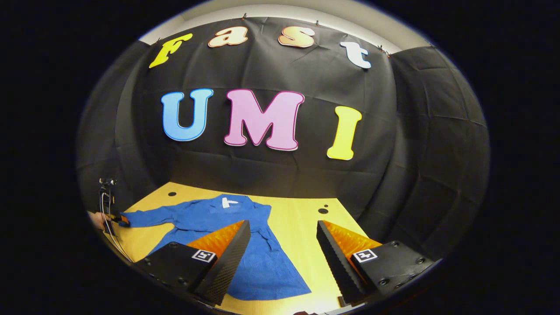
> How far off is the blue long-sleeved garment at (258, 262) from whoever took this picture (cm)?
31.7
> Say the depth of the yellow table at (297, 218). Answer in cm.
58.9
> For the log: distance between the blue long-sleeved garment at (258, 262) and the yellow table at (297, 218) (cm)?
31.3
